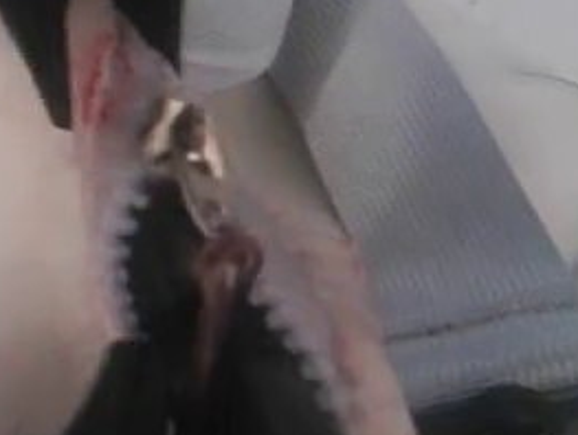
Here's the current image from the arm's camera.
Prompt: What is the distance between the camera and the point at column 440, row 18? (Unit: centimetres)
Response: 31.5 cm

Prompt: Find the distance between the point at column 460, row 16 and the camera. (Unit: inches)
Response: 12.4 in

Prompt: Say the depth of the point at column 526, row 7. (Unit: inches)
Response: 12.5 in

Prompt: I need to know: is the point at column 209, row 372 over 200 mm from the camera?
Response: No

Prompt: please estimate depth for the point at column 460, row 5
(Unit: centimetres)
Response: 31.7 cm

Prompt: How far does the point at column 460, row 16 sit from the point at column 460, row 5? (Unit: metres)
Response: 0.004 m

